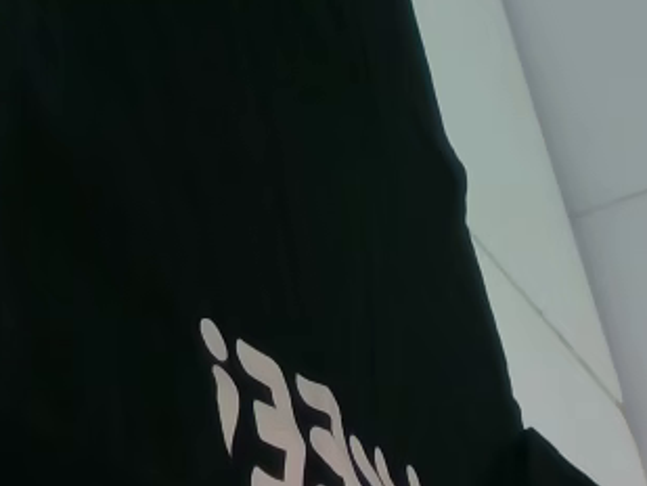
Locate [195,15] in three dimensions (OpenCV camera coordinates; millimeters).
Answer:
(-45, -81, 446)

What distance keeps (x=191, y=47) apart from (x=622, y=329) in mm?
747

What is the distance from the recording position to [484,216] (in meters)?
0.817

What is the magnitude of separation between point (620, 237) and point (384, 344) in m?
0.663

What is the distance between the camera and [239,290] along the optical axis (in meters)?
0.398

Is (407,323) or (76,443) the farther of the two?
(407,323)

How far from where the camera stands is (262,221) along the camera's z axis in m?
0.438

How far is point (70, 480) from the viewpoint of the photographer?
27.1cm

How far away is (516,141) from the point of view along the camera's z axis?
1.038 meters

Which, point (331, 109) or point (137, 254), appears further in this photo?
point (331, 109)

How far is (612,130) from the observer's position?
117.9cm

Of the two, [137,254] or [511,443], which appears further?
[511,443]

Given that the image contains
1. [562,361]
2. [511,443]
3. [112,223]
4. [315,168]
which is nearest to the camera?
[112,223]

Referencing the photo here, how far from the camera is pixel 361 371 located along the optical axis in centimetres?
47.9

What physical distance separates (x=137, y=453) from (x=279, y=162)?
0.194 metres

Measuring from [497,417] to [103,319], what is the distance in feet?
1.205

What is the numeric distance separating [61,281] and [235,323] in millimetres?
101

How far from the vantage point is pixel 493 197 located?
87.0 centimetres

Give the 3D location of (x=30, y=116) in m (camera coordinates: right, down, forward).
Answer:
(-0.070, -0.030, 0.300)

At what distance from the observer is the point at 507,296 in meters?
0.797

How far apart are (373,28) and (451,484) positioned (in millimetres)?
264

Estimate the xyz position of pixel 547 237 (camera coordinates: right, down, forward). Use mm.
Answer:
(172, -5, 1014)

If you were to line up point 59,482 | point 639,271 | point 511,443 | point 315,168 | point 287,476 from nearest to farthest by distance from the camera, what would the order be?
point 59,482 → point 287,476 → point 315,168 → point 511,443 → point 639,271
